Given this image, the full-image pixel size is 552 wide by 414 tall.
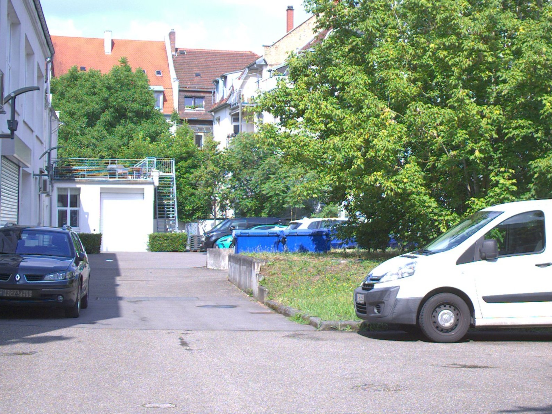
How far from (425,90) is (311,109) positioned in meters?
2.64

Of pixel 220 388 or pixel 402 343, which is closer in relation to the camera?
pixel 220 388

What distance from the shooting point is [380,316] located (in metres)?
15.9

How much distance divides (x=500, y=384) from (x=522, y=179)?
14.7m

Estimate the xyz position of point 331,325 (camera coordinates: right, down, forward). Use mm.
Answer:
(830, 1750, 17567)

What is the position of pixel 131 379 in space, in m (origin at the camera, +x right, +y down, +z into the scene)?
(-1.35, 1.60, 11.03)

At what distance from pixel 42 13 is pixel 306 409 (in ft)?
103

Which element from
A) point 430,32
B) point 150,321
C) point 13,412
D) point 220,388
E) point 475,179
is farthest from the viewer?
point 430,32

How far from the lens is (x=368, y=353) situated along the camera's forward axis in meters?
13.4

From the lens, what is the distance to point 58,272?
60.7 ft

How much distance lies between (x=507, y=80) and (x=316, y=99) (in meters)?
4.19

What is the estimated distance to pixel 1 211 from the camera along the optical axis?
84.7 feet

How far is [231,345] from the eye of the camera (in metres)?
14.5

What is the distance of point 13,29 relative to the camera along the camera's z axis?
98.6 feet

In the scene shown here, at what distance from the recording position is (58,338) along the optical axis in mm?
15313

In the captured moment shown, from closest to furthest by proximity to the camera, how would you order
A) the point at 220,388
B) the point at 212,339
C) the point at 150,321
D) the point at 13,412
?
the point at 13,412, the point at 220,388, the point at 212,339, the point at 150,321

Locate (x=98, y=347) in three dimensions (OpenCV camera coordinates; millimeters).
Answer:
(-2109, 1662, 14070)

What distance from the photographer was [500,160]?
83.9 ft

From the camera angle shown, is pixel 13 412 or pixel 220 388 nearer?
pixel 13 412

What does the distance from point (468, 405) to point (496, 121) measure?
46.6ft

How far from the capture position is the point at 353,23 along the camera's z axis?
26.3m

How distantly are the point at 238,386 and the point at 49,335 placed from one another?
5.90 metres

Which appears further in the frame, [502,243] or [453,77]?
[453,77]
